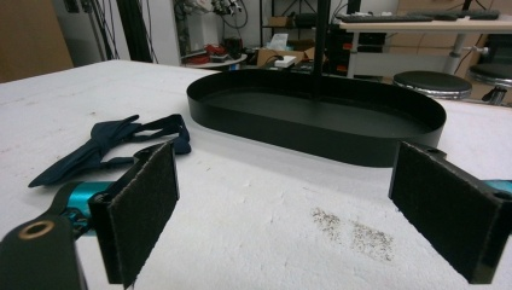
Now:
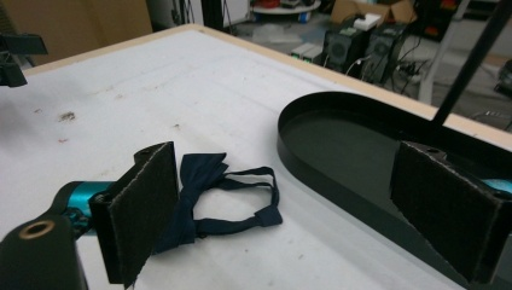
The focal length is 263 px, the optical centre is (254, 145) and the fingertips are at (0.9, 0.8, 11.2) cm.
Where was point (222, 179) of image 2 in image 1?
[135, 135]
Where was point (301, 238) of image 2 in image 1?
[208, 159]
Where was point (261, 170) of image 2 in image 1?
[171, 120]
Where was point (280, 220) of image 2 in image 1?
[189, 150]
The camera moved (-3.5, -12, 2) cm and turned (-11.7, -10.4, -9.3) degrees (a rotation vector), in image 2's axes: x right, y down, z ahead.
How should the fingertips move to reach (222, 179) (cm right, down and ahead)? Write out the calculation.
In image 1: (135, 135)
Lens distortion: small
With the camera's turn undone = (135, 135) rotated by (11.7, 10.4, 9.3) degrees = (193, 67)
Parallax in y = 67 − 179 = -112 px
Pixels from centre = 67 − 145 = -78 px
Depth = (focal length × move down − pixels from centre × move ahead) / parallax = (263 × (-12) − (-78) × 2) / (-112) = (-3156 − (-156)) / (-112) = -3000 / (-112) = 26.8 cm
Right of the camera = (x − centre x) × depth / focal length = (222 − 254) × 26.8 / 263 = -3.3 cm
Down from the camera = (y − centre y) × depth / focal length = (179 − 145) × 26.8 / 263 = 3.5 cm
Offset = (right, down, depth) − fingertips = (-3.3, 3.5, 26.8) − (0.9, 0.8, 11.2) = (-4.2, 2.7, 15.6) cm
Between the fingers? no
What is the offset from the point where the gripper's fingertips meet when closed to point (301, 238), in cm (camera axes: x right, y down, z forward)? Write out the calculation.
In image 1: (208, 159)
Lens distortion: small
With the camera's turn undone = (208, 159) rotated by (11.7, 10.4, 9.3) degrees = (259, 101)
Parallax in y = 101 − 238 = -137 px
Pixels from centre = 101 − 145 = -44 px
Depth = (focal length × move down − pixels from centre × move ahead) / parallax = (263 × (-12) − (-44) × 2) / (-137) = (-3156 − (-88)) / (-137) = -3068 / (-137) = 22.4 cm
Right of the camera = (x − centre x) × depth / focal length = (301 − 254) × 22.4 / 263 = 4.0 cm
Down from the camera = (y − centre y) × depth / focal length = (238 − 145) × 22.4 / 263 = 7.9 cm
Offset = (right, down, depth) − fingertips = (4.0, 7.9, 22.4) − (0.9, 0.8, 11.2) = (3.1, 7.1, 11.2) cm
Between the fingers? no
